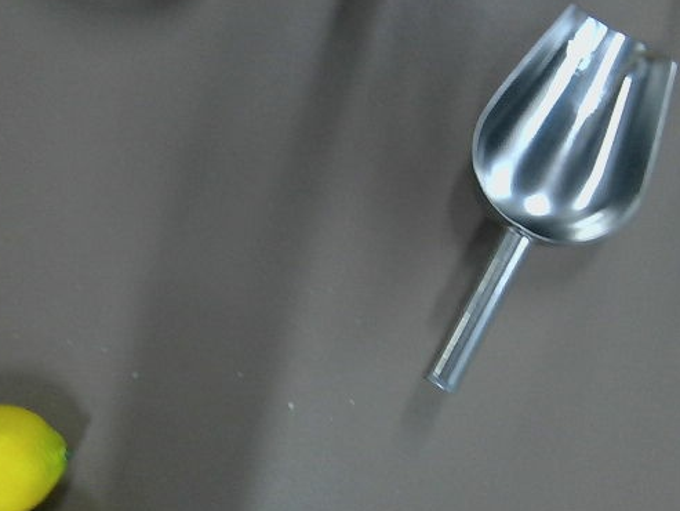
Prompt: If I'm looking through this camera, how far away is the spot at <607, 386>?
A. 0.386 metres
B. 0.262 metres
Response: A

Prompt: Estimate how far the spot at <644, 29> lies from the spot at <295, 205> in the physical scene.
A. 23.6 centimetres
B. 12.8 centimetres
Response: A

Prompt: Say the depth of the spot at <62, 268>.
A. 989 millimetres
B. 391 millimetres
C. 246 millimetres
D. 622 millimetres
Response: B

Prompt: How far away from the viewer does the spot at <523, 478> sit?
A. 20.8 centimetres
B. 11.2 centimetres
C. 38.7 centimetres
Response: C

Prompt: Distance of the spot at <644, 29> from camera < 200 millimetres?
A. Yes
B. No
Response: B

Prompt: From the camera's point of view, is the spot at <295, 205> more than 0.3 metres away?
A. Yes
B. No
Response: A

